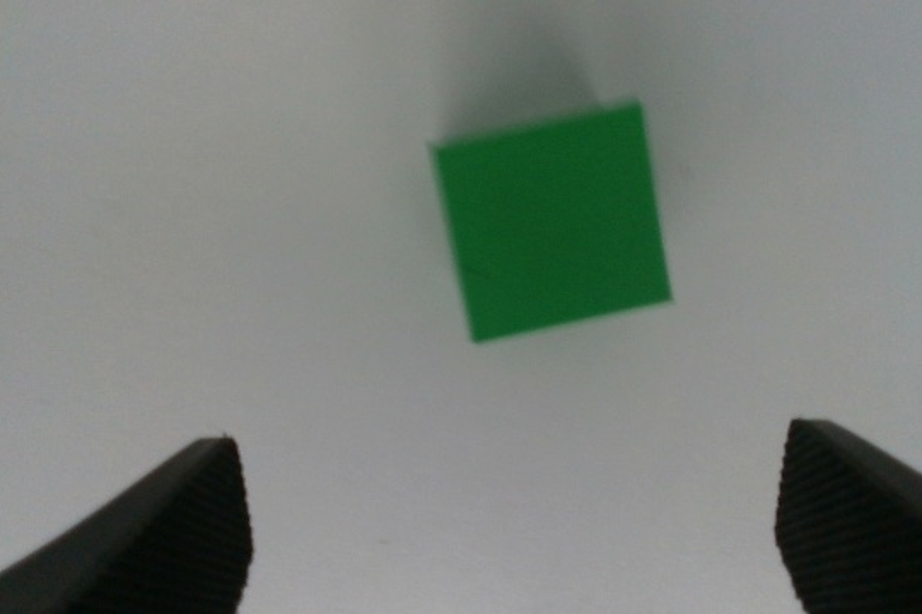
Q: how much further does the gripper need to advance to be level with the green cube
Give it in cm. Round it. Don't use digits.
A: seven centimetres
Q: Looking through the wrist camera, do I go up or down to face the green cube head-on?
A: up
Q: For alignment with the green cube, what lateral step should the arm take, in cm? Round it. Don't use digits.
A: one centimetre to the right
